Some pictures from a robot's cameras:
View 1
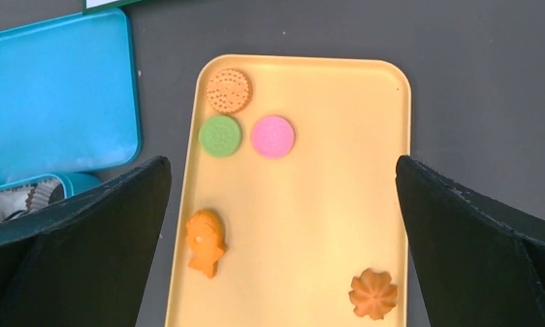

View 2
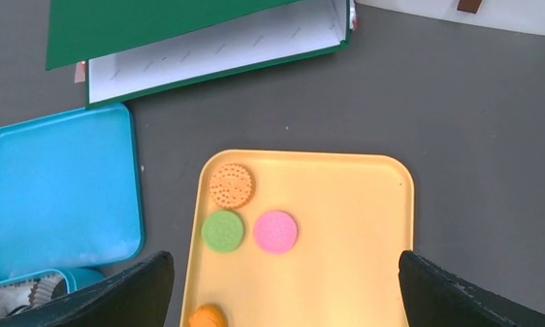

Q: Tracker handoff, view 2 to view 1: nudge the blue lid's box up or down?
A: up
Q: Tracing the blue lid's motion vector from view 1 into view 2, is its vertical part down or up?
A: down
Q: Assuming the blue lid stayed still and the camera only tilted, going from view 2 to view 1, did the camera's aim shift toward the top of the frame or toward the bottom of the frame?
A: toward the bottom of the frame
